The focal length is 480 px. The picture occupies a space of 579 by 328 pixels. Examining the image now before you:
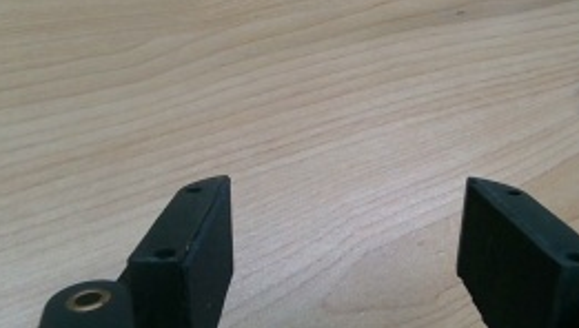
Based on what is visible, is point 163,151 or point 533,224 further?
point 163,151

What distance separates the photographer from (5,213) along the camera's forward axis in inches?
5.67

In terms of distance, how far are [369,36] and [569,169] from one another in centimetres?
10.3

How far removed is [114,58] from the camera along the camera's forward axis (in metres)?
0.192

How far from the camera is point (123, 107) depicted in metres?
0.177

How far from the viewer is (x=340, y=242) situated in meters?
0.153

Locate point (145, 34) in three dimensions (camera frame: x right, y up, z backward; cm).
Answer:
(-5.9, 5.3, -20.3)

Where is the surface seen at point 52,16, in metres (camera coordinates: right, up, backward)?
(-0.097, 0.060, -0.203)

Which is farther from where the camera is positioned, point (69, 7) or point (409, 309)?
point (69, 7)

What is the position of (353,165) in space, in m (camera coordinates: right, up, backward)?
(0.023, -0.001, -0.174)

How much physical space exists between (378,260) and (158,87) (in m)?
0.104

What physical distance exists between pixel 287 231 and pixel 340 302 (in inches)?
1.10

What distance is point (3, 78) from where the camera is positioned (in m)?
0.178

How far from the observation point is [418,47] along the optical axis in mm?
224

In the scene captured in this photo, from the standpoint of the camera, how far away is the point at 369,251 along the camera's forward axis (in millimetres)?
152

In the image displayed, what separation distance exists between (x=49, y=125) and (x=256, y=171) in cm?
7.2

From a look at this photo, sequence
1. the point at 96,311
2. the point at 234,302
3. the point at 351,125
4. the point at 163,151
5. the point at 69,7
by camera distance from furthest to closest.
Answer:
the point at 69,7 > the point at 351,125 > the point at 163,151 > the point at 234,302 > the point at 96,311

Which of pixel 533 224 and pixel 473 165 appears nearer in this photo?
pixel 533 224

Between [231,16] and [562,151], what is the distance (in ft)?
0.500

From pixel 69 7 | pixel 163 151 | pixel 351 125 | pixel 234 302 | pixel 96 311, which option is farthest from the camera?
pixel 69 7

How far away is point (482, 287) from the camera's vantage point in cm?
9.1

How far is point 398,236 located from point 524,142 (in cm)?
7.7

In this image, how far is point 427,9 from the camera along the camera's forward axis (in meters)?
0.246
